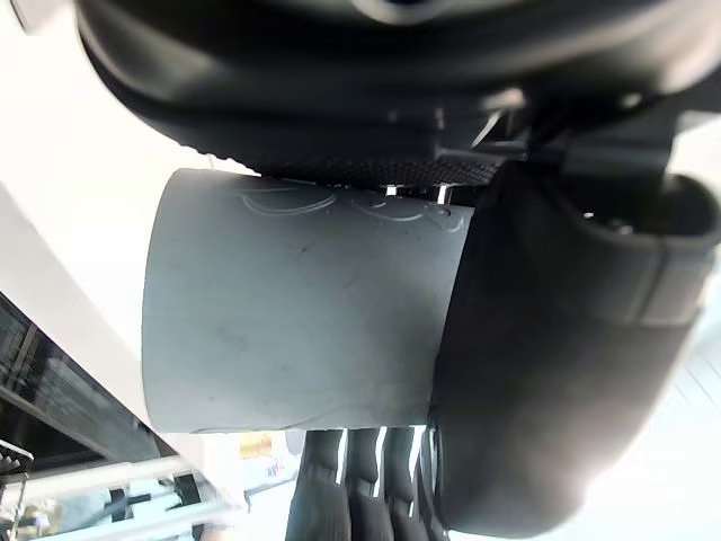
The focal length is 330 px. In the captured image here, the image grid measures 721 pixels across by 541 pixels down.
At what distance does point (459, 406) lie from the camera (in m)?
0.065

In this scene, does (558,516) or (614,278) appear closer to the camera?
(614,278)

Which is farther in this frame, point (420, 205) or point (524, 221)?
point (420, 205)

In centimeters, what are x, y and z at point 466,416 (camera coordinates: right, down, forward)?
(1.7, 2.5, 6.4)

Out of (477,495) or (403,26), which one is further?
(477,495)

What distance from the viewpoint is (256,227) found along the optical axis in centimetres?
7.0

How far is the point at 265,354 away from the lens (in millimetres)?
68

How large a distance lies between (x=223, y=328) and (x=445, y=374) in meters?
0.046

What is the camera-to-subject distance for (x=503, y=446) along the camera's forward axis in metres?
0.060

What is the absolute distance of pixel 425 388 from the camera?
0.073 metres

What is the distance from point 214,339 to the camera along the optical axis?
0.218 feet

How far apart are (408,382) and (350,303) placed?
2.1 cm

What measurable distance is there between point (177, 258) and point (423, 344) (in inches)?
2.07

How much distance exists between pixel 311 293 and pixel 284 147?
0.092 ft

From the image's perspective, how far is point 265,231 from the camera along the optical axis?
7.0 centimetres

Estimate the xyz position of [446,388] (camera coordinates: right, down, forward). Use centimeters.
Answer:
(1.4, 2.0, 6.8)

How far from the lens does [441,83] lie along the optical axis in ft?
0.145

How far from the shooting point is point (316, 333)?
0.068 m

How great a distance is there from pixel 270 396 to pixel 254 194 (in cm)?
4.3

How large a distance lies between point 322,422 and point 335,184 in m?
0.054

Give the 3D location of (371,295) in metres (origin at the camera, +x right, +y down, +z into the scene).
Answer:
(-0.001, 0.002, 0.070)
